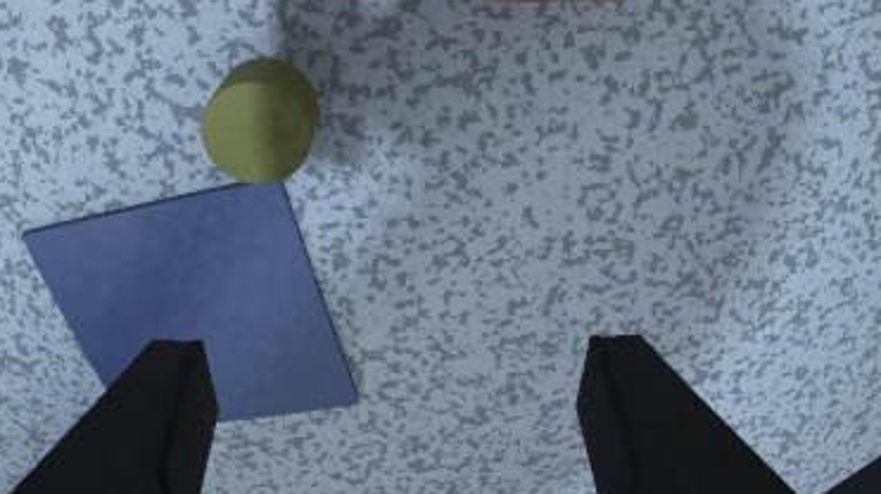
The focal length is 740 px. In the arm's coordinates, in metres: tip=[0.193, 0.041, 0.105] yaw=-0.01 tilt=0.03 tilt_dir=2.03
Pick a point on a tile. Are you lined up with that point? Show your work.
Tile: pixel (203, 288)
Where the gripper would land: (399, 78)
Gap right in the picture ≈ -0.068 m
Gap up in the picture ≈ -0.073 m
Picture right, in the arm's axes = (cos(yaw), sin(yaw)) = (cos(-0.01), sin(-0.01)) = (1.000, -0.010)
Picture up, in the arm's axes = (-sin(yaw), cos(yaw)) = (0.010, 1.000)
Move = gap right × picture right + gap up × picture up = -0.068 × (1.000, -0.010) + (-0.073) × (0.010, 1.000) = (-0.069, -0.072) m
New position = tip + move = (0.193, 0.041) + (-0.069, -0.072) = (0.124, -0.031) m
Length of the move = √((-0.069)² + (-0.072)²) = 0.100 m
Lined up (within 0.02 m)? 0.100 ≥ 0.02, so no
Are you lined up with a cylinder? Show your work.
Cylinder: pixel (260, 122)
Where the gripper would land: (399, 78)
Gap right in the picture ≈ -0.038 m
Gap up in the picture ≈ -0.004 m
Picture right, in the arm's axes = (cos(yaw), sin(yaw)) = (cos(-0.01), sin(-0.01)) = (1.000, -0.010)
Picture up, in the arm's axes = (-sin(yaw), cos(yaw)) = (0.010, 1.000)
Move = gap right × picture right + gap up × picture up = -0.038 × (1.000, -0.010) + (-0.004) × (0.010, 1.000) = (-0.038, -0.004) m
New position = tip + move = (0.193, 0.041) + (-0.038, -0.004) = (0.155, 0.037) m
Length of the move = √((-0.038)² + (-0.004)²) = 0.038 m
Lined up (within 0.02 m)? 0.038 ≥ 0.02, so no
